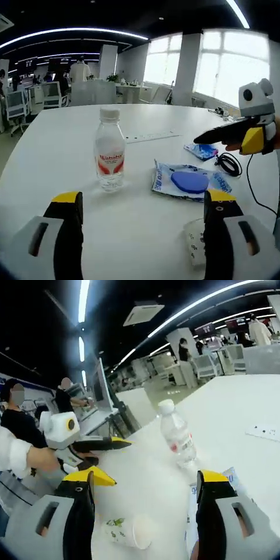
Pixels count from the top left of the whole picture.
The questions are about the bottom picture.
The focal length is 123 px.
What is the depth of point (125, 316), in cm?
240.5
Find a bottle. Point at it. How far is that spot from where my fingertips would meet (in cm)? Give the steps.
Where the fingertips would meet: pixel (152, 466), depth: about 12.8 cm
Bottle: pixel (178, 436), depth: about 24.0 cm
Ahead = object depth - fingertip depth = 24.0 - 12.8 = 11.2 cm
Right of the fingertips: about 6.1 cm
Down from the fingertips: about -1.6 cm
Distance = sqrt(ahead^2 + right^2 + down^2) = sqrt(11.2^2 + 6.1^2 + (-1.6)^2) = 12.9 cm
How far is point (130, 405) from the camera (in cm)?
197.1
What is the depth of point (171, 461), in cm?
32.4
